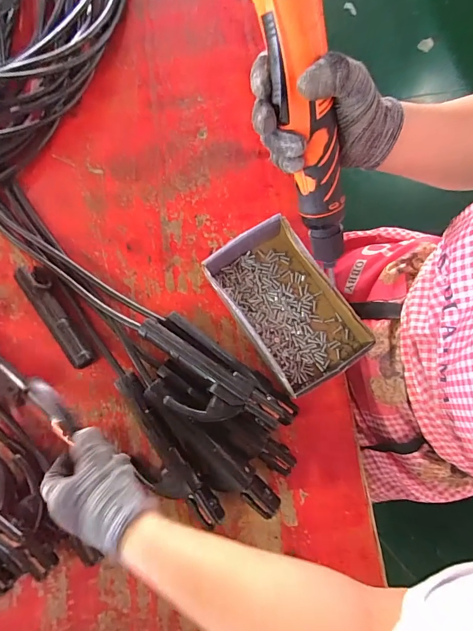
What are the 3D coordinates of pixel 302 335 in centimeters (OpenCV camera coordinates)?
(8.5, 2.6, 47.3)

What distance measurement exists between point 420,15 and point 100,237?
158.4 centimetres

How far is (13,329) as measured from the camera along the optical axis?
49.5 centimetres

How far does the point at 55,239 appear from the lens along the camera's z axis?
0.510 m

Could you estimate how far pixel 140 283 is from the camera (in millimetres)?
502

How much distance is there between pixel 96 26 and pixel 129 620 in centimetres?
79.2

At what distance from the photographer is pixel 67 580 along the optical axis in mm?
432

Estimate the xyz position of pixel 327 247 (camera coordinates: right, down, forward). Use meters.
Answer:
(0.087, -0.065, 0.352)

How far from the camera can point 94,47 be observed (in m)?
0.536

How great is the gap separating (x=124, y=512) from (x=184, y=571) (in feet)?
0.208

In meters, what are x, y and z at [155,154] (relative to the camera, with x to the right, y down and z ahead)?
(-0.118, -0.234, 0.533)

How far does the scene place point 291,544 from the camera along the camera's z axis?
0.436 m

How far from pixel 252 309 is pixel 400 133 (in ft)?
0.820

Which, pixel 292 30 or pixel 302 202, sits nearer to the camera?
pixel 292 30

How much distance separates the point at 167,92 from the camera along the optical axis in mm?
552

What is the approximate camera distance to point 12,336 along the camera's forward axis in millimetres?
493

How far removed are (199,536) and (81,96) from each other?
0.604 metres

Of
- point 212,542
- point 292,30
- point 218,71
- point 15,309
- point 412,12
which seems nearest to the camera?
point 292,30

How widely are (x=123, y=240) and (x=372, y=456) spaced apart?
47.5 centimetres

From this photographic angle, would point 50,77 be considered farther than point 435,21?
No

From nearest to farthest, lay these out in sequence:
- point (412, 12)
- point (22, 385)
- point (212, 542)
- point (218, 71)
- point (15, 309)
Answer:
1. point (212, 542)
2. point (22, 385)
3. point (15, 309)
4. point (218, 71)
5. point (412, 12)

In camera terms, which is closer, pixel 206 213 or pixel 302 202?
pixel 302 202

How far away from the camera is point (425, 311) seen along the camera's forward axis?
398mm
